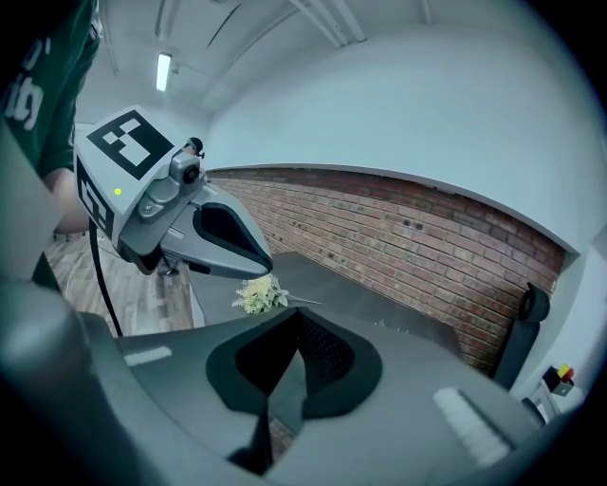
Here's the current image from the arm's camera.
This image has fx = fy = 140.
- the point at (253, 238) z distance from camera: 14.7 centimetres
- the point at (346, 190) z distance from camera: 90.5 centimetres
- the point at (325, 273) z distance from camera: 87.4 centimetres
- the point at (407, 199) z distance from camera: 67.5 centimetres
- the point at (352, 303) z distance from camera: 61.2 centimetres
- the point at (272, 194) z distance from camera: 136.6 centimetres
